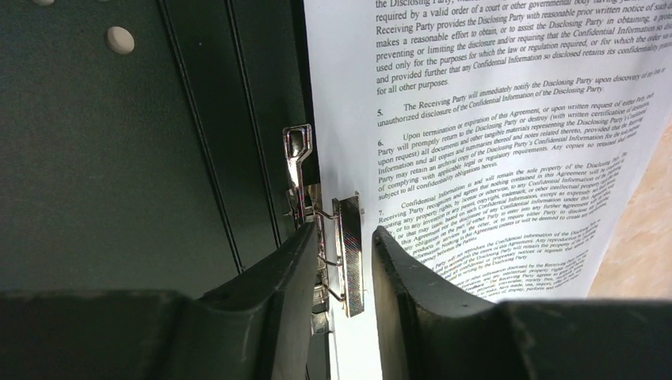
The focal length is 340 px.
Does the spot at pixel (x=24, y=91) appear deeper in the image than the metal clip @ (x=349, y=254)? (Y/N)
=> N.
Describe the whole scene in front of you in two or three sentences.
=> A dark binder lies open, with a shiny metal clip mechanism holding printed white pages. The pages carry numbered paragraphs of a confidentiality agreement, and a pale tan surface shows at the right. My two dark gripper fingers reach in from the bottom, near the metal clip.
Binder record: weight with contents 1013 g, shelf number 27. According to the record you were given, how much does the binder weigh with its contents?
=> 1013 g
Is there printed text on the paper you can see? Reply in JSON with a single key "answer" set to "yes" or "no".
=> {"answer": "yes"}
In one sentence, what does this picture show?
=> It shows my dark gripper fingers close to the metal mechanism of an open dark binder that holds printed pages.
